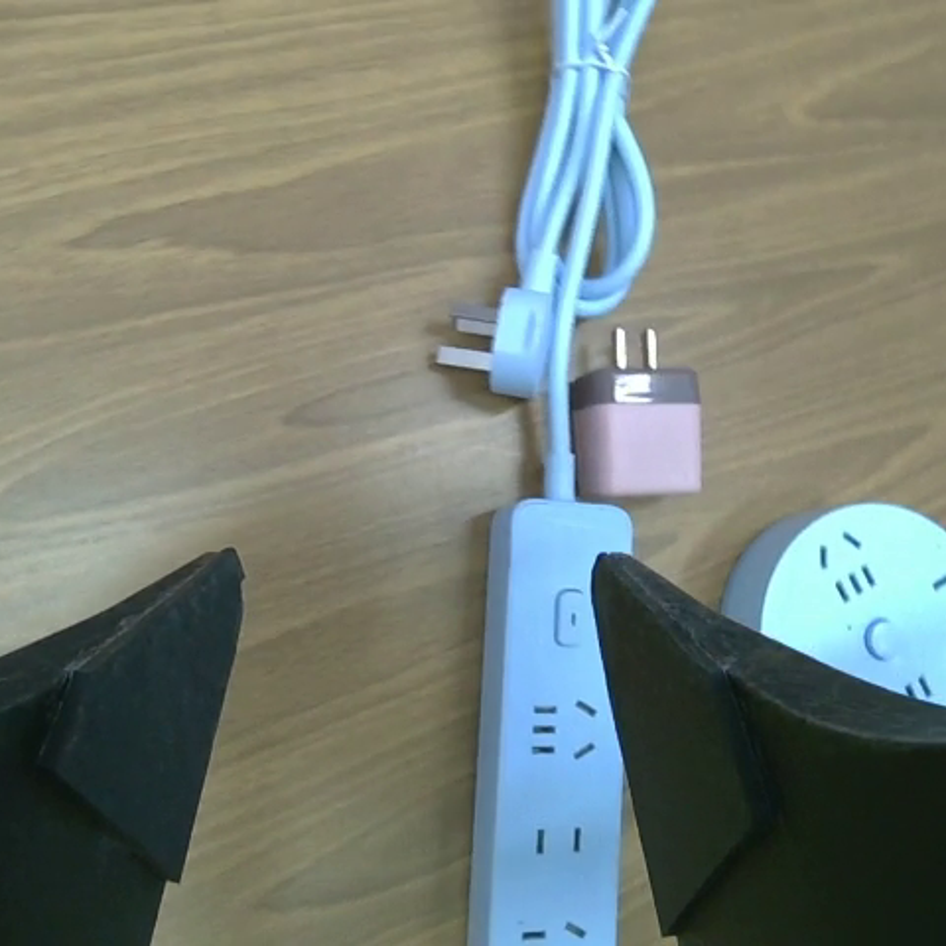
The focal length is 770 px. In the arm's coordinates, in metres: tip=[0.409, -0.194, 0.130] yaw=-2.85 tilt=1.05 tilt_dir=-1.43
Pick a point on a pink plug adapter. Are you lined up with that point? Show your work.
Pink plug adapter: pixel (635, 414)
Spot straight below the gripper: (344, 578)
Error right in the image ≈ 0.096 m
Error up in the image ≈ 0.055 m
Image right, in the arm's axes = (cos(yaw), sin(yaw)) = (cos(-2.85), sin(-2.85)) = (-0.958, -0.287)
Image up, in the arm's axes = (-sin(yaw), cos(yaw)) = (0.287, -0.958)
Move = error right × image right + error up × image up = 0.096 × (-0.958, -0.287) + 0.055 × (0.287, -0.958) = (-0.076, -0.080) m
Goal = tip + move = (0.409, -0.194) + (-0.076, -0.080) = (0.333, -0.274) m
Length of the move = √((-0.076)² + (-0.080)²) = 0.110 m
Lined up (within 0.02 m)? 0.110 ≥ 0.02, so no
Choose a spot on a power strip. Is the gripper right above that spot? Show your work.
Power strip: pixel (548, 757)
Spot straight below the gripper: (344, 578)
Error right in the image ≈ 0.063 m
Error up in the image ≈ -0.058 m
Image right, in the arm's axes = (cos(yaw), sin(yaw)) = (cos(-2.85), sin(-2.85)) = (-0.958, -0.287)
Image up, in the arm's axes = (-sin(yaw), cos(yaw)) = (0.287, -0.958)
Move = error right × image right + error up × image up = 0.063 × (-0.958, -0.287) + (-0.058) × (0.287, -0.958) = (-0.077, 0.037) m
Goal = tip + move = (0.409, -0.194) + (-0.077, 0.037) = (0.332, -0.157) m
Length of the move = √((-0.077)² + 0.037²) = 0.085 m
Lined up (within 0.02 m)? 0.085 ≥ 0.02, so no
